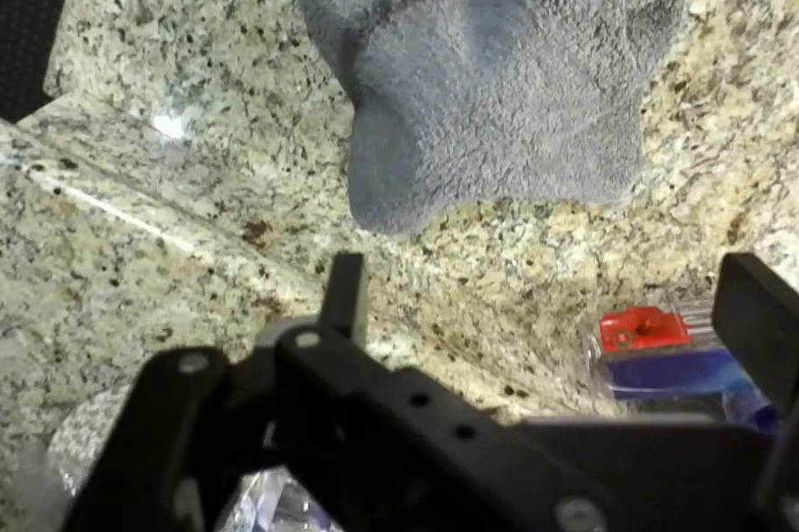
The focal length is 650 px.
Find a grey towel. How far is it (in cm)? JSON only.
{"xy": [508, 100], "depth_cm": 32.8}
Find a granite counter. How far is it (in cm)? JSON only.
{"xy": [791, 117], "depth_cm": 44.7}
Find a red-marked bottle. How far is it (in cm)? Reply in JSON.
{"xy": [677, 373], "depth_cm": 48.8}
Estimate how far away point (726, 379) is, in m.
0.497
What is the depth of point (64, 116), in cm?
45.3
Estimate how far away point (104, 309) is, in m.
0.444
